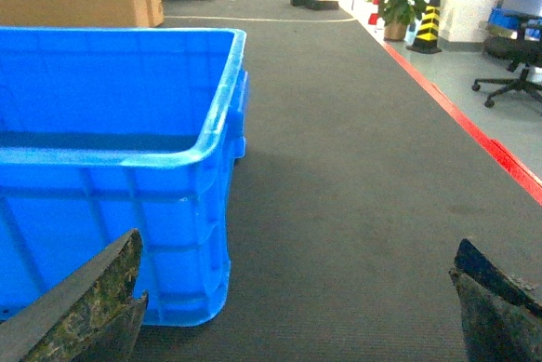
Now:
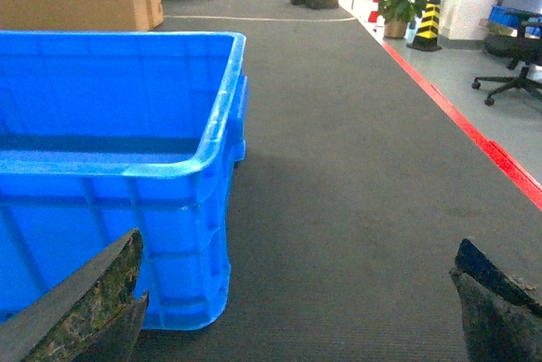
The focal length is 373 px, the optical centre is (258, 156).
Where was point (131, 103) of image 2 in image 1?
[131, 100]
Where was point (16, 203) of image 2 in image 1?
[13, 194]
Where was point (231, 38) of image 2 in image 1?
[232, 34]
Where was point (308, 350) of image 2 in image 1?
[309, 346]
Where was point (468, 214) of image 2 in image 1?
[470, 211]
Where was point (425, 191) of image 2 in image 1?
[426, 188]
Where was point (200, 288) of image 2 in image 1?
[199, 283]
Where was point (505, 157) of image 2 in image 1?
[506, 155]
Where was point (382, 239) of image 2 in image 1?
[384, 236]
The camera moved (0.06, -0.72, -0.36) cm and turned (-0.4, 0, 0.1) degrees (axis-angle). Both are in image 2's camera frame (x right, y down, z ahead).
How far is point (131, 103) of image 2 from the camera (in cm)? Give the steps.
Match in image 1: (131, 100)
Lens distortion: small
With the camera's turn undone = (131, 100) rotated by (0.4, 0, -0.1) degrees = (131, 98)
Parallax in y = 98 - 103 = -5 px, too small to triangulate
Depth by eye ≈ 53.8 cm
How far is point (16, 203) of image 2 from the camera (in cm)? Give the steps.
Match in image 1: (13, 194)
Lens distortion: small
With the camera's turn undone = (13, 194) rotated by (0.4, 0, -0.1) degrees = (13, 192)
Parallax in y = 192 - 203 = -11 px
Pixels from centre = 192 - 156 = 36 px
Depth = (focal length * move down - pixels from centre * move ahead) / parallax = (373 * (-0.72) - 36 * (-0.36)) / (-11) = (-268.56 - (-12.96)) / (-11) = -255.6 / (-11) = 23.2 cm
